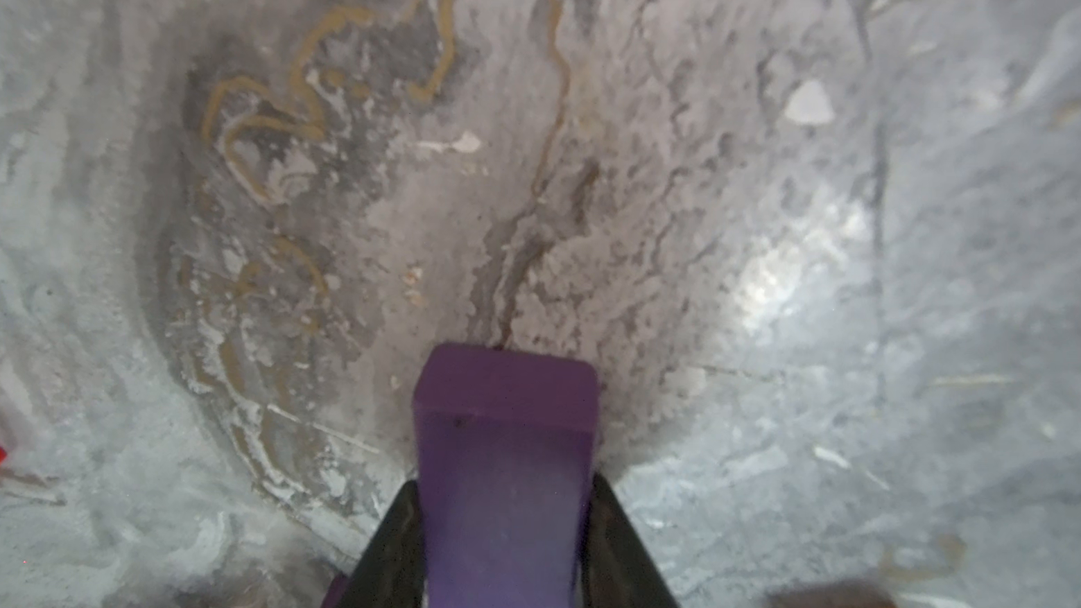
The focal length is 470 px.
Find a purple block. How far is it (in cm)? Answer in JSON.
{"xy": [503, 408], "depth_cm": 7.5}
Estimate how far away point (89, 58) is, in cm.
7.9
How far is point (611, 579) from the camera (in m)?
0.070
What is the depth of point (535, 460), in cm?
7.6
